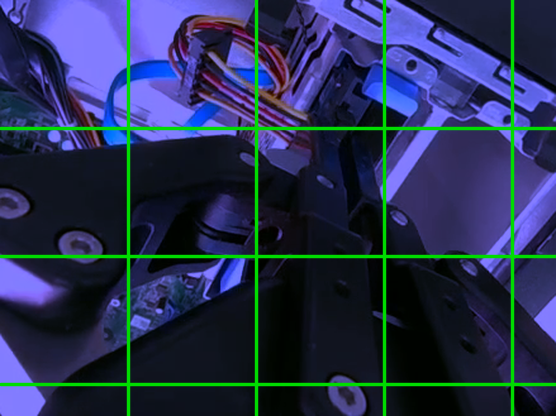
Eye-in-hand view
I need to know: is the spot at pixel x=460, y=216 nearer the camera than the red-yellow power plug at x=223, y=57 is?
No.

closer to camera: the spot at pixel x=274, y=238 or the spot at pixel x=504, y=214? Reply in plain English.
The spot at pixel x=274, y=238 is closer.

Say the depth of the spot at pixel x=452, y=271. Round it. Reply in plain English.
The depth is 12 centimeters.

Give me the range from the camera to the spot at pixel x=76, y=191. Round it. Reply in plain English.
Looks like 8 centimeters.

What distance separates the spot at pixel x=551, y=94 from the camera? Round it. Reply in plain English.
It's 14 centimeters away.

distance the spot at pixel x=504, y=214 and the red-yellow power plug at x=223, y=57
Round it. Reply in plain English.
My estimate is 12 centimeters.

